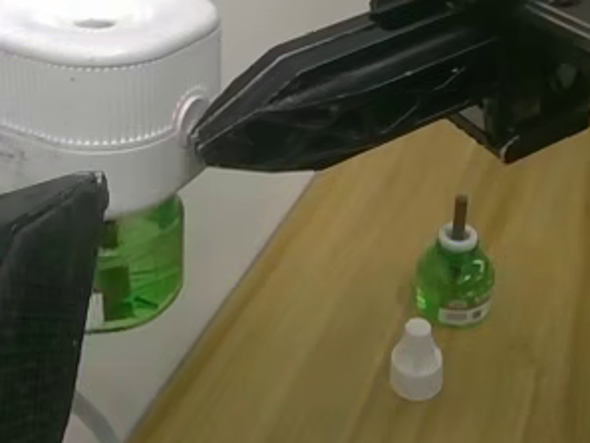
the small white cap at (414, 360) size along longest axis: 42 millimetres.
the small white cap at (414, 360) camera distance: 383 millimetres.
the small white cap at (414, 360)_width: 25 millimetres.
